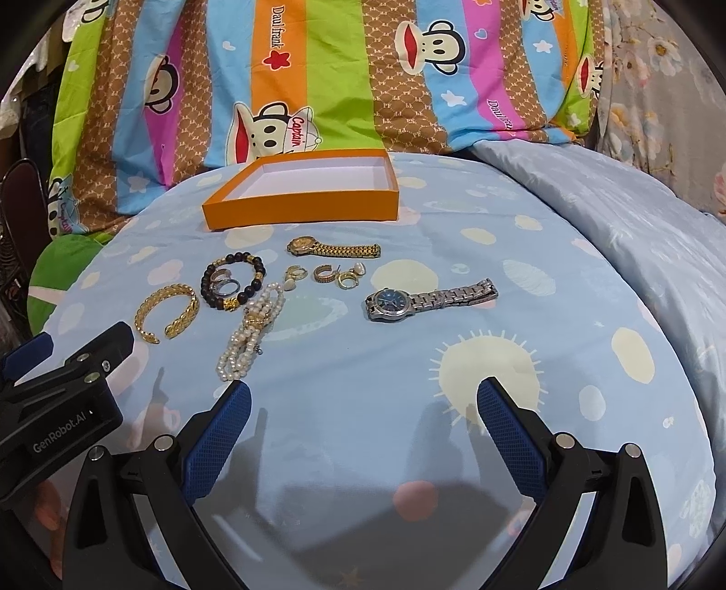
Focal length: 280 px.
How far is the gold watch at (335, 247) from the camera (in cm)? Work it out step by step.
Physical size ≈ 7.9 cm
Endpoints: (287, 245), (380, 249)
Size in the image = √((380 − 287)² + (249 − 245)²) = 93 px
Depth = focal length × physical size ÷ size in the image = 280 × 7.9 ÷ 93 = 23.8 cm
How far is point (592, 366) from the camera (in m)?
0.138
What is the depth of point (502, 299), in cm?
18.5
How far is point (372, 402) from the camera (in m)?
0.134
